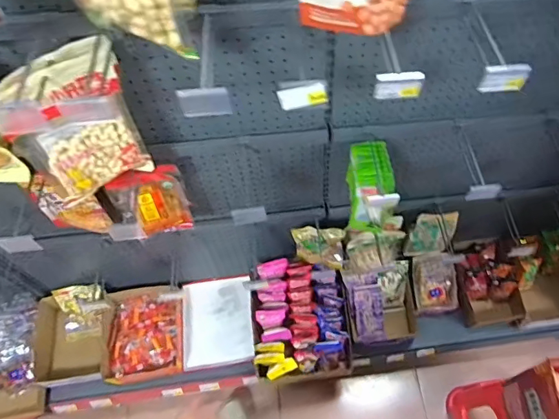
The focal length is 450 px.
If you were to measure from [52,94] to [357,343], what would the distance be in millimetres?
1059

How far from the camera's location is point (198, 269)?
59.03 inches

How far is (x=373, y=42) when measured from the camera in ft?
2.622

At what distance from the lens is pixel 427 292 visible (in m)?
1.471

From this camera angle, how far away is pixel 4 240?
877 millimetres

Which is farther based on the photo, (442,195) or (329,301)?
(329,301)

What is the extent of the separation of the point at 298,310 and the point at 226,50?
906 millimetres

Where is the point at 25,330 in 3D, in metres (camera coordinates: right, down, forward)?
(-0.767, 0.376, 1.504)

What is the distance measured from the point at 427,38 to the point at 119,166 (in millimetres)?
586

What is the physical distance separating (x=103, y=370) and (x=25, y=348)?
0.886 ft

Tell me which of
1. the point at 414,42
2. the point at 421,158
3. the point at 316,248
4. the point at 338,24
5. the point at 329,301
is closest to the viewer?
the point at 338,24

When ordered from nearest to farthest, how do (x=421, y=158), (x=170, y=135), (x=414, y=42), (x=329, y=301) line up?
(x=414, y=42) → (x=170, y=135) → (x=421, y=158) → (x=329, y=301)

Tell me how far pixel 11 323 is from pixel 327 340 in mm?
994

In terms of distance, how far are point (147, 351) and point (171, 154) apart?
709mm

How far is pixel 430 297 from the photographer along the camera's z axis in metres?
1.467

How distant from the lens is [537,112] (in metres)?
0.952

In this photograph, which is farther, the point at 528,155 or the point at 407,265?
the point at 407,265

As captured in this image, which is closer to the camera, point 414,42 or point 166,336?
point 414,42

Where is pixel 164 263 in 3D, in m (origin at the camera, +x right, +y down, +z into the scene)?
(-0.343, 0.168, 1.437)

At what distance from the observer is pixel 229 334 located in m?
1.513

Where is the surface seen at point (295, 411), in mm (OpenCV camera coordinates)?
(58, 693, 1522)

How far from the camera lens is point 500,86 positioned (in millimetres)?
602

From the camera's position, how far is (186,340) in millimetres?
1490
